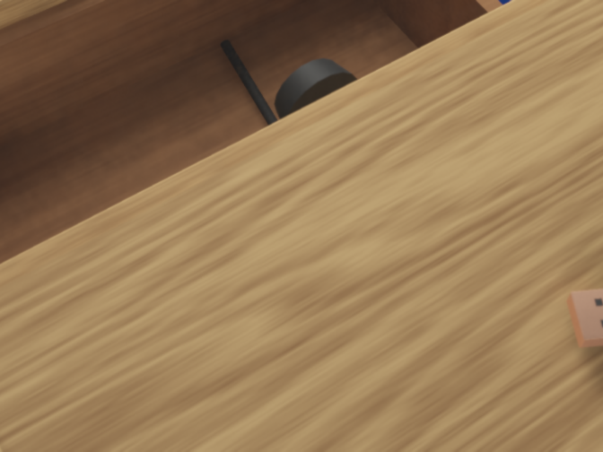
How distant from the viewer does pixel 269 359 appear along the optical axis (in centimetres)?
22.7

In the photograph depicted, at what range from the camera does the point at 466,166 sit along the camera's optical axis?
0.256 meters

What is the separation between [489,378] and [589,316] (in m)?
0.026

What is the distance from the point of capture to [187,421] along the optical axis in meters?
0.219

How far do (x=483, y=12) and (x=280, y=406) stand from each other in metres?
0.256

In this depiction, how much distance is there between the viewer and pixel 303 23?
494 mm

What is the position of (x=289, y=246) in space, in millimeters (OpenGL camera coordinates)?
(-3, -5, -242)

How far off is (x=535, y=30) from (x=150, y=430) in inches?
5.88

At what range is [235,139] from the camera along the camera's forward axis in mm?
457

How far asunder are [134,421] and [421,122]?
0.104 meters

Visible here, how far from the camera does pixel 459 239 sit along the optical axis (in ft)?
0.802

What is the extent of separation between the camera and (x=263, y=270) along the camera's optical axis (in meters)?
0.238

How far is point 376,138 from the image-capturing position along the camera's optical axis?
0.851ft

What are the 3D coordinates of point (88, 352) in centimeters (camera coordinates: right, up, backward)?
(-4.7, -2.8, -22.6)

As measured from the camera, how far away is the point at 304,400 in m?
0.222

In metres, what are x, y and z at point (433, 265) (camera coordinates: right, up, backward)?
(0.031, -0.009, -0.241)

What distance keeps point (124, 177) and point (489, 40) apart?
0.695ft
